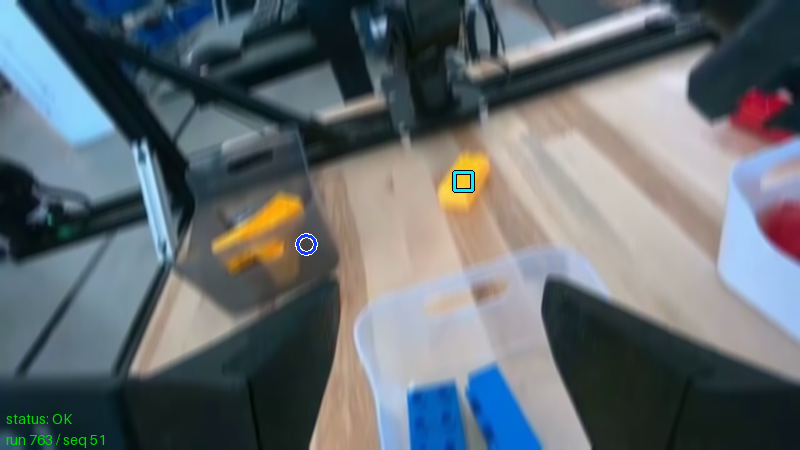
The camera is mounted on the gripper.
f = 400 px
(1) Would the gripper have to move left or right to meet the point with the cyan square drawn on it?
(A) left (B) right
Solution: B
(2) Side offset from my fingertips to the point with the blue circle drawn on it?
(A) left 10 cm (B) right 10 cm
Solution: A
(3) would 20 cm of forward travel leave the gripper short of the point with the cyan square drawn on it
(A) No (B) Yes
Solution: B
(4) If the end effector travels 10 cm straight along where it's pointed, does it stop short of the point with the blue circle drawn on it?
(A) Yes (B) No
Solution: A
